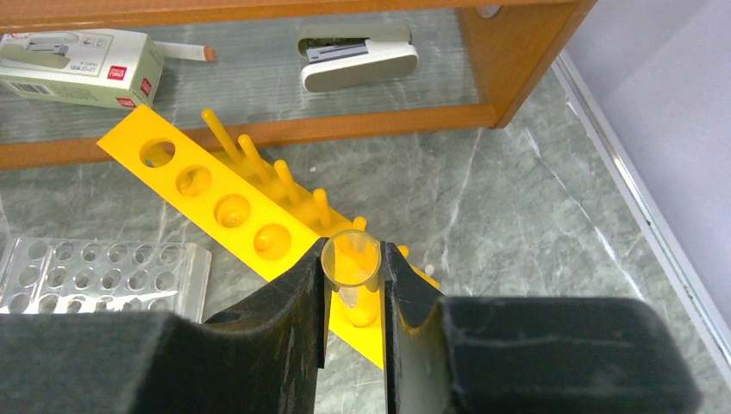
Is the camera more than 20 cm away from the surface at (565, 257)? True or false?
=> True
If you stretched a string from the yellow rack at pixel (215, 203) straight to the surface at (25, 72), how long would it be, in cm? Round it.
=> 22 cm
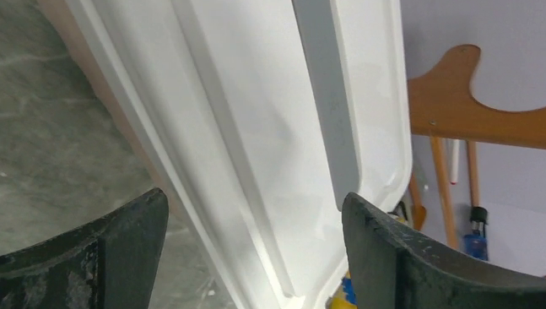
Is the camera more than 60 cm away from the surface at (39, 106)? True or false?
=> False
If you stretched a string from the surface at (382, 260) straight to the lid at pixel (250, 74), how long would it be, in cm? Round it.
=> 10 cm
